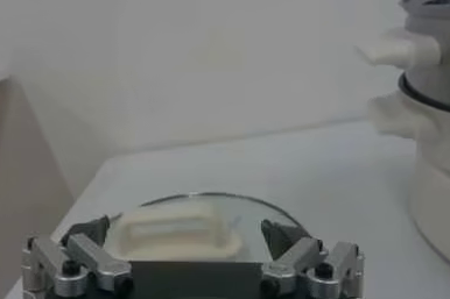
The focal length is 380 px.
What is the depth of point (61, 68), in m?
0.729
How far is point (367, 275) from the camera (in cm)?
34.2
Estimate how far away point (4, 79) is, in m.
0.757
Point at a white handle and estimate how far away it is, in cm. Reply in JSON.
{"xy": [405, 49], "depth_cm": 28.4}
